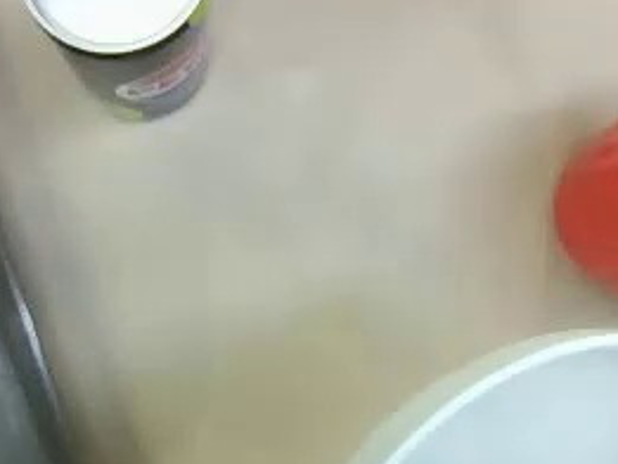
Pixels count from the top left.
Range to point 536,301?
=> approx. 13.7 inches
Who's farther from the camera here, point 58,152 or point 515,439?
=> point 58,152
Let me know the depth of point 581,129.
=> approx. 13.8 inches
Estimate the distance between the camera and point 562,263.
=> approx. 13.8 inches
Between point 581,129 and point 515,439, how far is it?
=> approx. 9.2 inches
Next, the distance between point 536,301 and point 493,84.
=> approx. 3.6 inches
distance camera point 493,84
=> approx. 13.6 inches
